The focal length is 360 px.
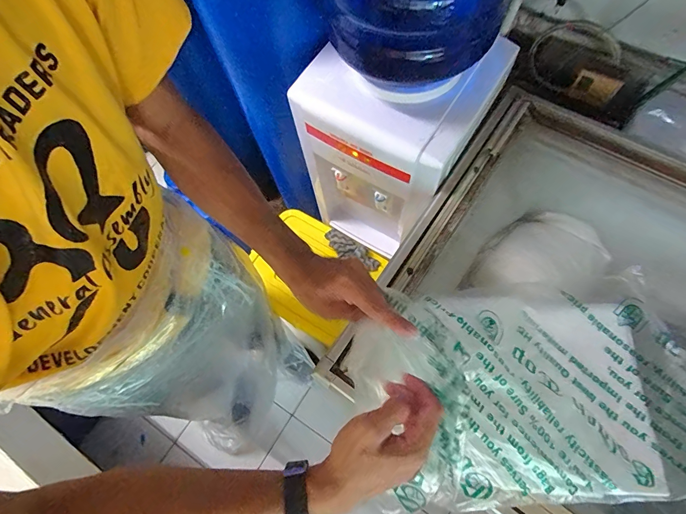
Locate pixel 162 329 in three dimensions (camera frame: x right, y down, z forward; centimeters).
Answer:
(-24.0, 9.7, 47.7)

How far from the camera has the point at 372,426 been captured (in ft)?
1.042

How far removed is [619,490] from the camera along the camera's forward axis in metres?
0.439

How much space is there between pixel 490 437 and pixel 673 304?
631mm

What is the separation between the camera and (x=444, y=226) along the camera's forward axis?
61.3 cm

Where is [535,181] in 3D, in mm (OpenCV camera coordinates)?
(394, -154, 734)

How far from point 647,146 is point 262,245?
68.7 cm

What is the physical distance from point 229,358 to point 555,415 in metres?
0.668

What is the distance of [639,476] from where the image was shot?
0.443 m

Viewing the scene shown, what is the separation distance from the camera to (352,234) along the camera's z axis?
41.15 inches

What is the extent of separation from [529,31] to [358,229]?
1.997 ft

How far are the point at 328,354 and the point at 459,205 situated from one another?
1.126 ft

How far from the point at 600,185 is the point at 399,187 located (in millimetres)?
385

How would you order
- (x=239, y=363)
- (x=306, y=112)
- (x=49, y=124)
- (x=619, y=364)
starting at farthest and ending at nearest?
1. (x=239, y=363)
2. (x=306, y=112)
3. (x=619, y=364)
4. (x=49, y=124)

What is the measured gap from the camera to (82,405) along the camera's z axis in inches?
19.79

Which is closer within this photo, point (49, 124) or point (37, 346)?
point (49, 124)

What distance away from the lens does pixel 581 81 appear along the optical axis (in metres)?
0.722

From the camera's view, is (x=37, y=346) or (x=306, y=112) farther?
(x=306, y=112)

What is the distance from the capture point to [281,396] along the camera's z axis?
1.299m

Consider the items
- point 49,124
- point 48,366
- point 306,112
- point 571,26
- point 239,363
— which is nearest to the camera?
point 49,124

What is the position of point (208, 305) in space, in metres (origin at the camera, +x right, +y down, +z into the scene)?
(-0.220, 0.079, 0.585)

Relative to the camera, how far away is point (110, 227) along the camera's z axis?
0.305 m

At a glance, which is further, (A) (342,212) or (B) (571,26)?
(A) (342,212)
